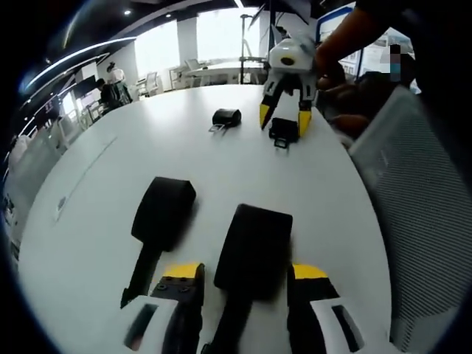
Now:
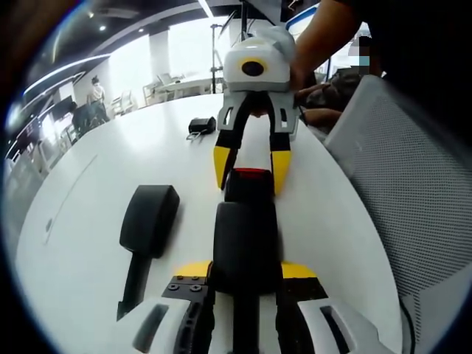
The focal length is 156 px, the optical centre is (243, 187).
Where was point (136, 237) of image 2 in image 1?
[148, 228]
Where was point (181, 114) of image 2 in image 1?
[205, 103]
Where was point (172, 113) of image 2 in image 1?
[196, 101]
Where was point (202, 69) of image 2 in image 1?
[230, 57]
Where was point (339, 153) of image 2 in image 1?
[362, 161]
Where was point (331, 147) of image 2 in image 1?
[355, 156]
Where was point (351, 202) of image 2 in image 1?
[367, 218]
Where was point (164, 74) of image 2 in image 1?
[192, 60]
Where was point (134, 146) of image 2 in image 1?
[155, 132]
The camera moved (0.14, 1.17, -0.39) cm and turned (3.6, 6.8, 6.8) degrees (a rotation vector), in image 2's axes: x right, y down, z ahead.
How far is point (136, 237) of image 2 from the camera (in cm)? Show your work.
Same point in image 1: (148, 228)
Lens distortion: too large to triangulate
Depth by eye ≈ 10.8 cm
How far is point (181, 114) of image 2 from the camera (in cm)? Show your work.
Same point in image 1: (205, 103)
Lens distortion: too large to triangulate
Depth by eye ≈ 39.5 cm
